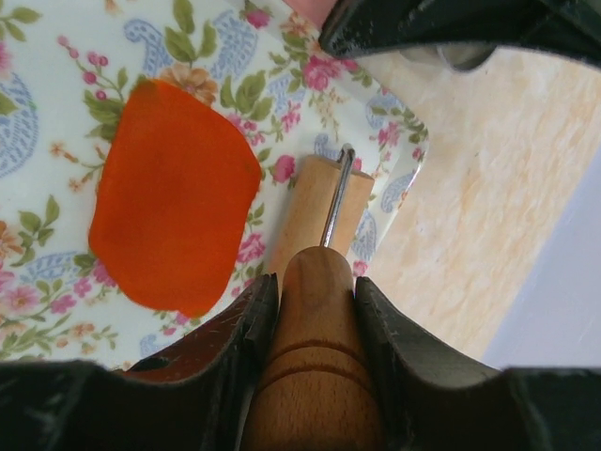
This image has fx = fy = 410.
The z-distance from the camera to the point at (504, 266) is 476 millimeters.
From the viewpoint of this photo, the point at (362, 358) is 76 millimeters away.
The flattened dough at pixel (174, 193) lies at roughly 189 millimeters from the camera.
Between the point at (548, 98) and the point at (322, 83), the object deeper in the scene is the point at (548, 98).
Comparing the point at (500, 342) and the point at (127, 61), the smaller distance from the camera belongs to the point at (127, 61).
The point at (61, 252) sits 179 millimeters from the camera.
